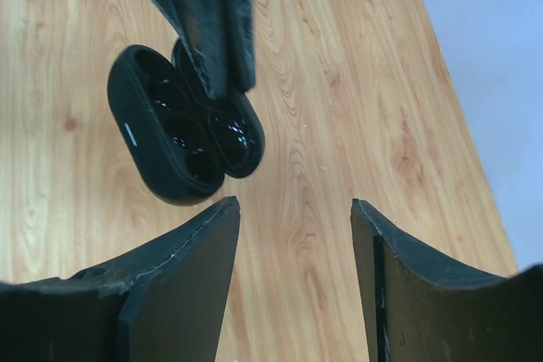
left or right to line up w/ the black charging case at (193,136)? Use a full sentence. To grasp the black charging case, the jaws have to slide left.
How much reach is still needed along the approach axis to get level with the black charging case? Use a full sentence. The axial distance from the jaws to the black charging case is 0.5 inches.
